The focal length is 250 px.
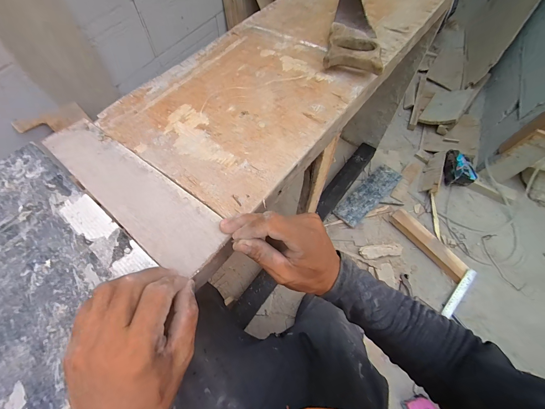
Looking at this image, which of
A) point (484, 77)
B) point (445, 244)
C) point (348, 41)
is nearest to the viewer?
point (348, 41)

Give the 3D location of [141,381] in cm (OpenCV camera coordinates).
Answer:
(-9.5, 12.8, 18.2)

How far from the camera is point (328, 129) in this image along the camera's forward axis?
372 millimetres

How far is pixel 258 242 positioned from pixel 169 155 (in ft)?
0.615

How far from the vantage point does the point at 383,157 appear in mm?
1113

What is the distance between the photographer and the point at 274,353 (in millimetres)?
524

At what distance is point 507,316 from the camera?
2.769ft

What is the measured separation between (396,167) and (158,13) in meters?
1.097

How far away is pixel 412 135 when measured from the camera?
1220 mm

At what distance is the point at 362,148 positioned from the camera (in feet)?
3.514

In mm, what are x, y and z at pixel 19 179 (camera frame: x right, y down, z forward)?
(-336, -34, 335)

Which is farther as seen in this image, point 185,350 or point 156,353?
point 185,350

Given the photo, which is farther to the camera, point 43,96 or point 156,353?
point 43,96

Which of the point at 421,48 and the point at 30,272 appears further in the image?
the point at 421,48

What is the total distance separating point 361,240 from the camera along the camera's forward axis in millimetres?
945

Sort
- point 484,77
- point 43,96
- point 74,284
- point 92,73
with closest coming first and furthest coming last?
point 74,284 < point 43,96 < point 92,73 < point 484,77

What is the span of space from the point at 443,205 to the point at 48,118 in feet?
4.644

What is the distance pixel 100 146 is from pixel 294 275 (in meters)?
0.331

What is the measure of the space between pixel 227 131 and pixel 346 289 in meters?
0.265

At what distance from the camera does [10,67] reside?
651 millimetres

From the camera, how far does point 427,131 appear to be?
1.208 metres

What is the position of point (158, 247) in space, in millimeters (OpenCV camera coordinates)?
(-127, 47, 281)

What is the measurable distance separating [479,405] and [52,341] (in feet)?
1.448
